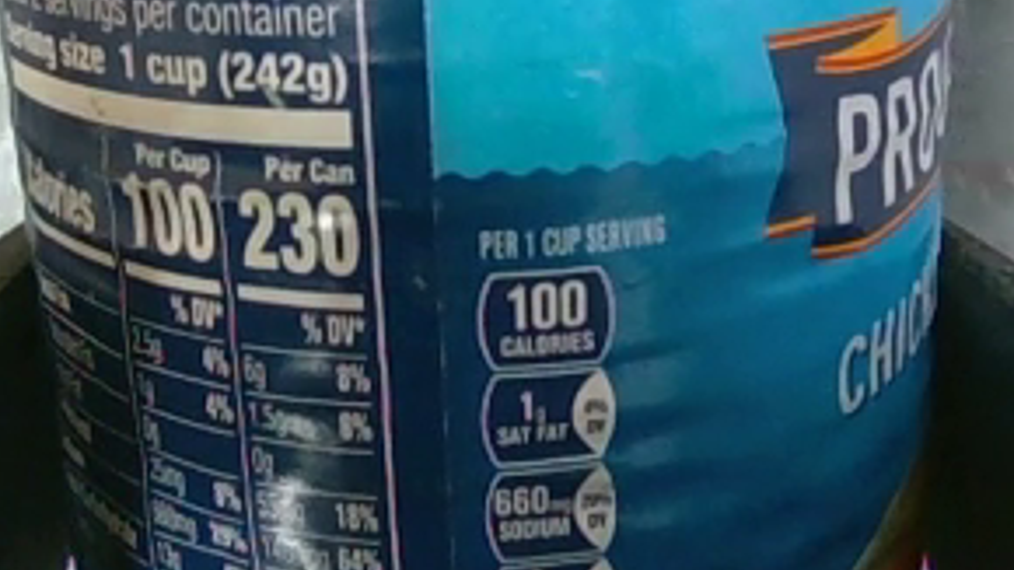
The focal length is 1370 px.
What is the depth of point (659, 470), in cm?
9.0
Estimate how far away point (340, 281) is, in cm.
8.5
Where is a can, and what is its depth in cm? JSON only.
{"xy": [484, 99], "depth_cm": 8.1}
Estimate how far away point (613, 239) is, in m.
0.085
